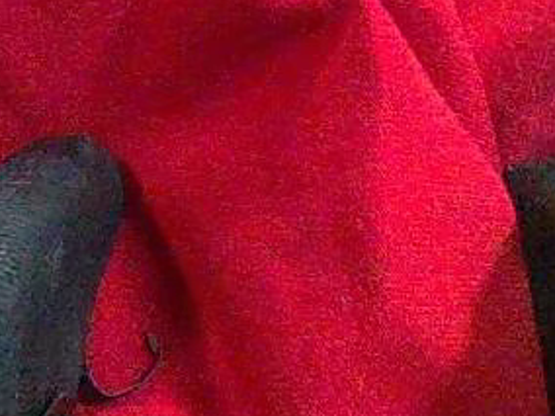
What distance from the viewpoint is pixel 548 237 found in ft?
0.281

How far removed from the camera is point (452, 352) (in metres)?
0.083

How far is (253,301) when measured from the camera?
0.089 metres

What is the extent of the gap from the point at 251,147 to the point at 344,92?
0.013 m

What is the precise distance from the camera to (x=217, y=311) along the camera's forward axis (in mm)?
92

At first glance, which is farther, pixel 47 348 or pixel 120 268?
pixel 120 268

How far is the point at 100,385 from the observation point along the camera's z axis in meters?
0.094

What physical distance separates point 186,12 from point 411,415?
5.1 centimetres

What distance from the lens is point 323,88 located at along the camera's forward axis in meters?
0.090

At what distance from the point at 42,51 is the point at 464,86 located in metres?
0.052

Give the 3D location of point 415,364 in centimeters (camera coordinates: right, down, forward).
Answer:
(1.4, 1.6, 8.3)

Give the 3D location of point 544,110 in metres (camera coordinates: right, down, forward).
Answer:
(0.033, -0.012, 0.099)

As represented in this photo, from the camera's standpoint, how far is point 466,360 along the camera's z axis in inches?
3.28

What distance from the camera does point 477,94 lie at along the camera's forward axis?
0.306 feet

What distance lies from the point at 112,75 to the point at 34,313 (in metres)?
0.041

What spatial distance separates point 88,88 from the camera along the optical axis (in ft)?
0.330

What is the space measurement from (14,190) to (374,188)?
0.126 ft

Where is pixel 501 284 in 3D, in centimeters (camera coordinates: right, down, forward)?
(2.4, 0.8, 8.6)

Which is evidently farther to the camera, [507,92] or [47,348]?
[507,92]
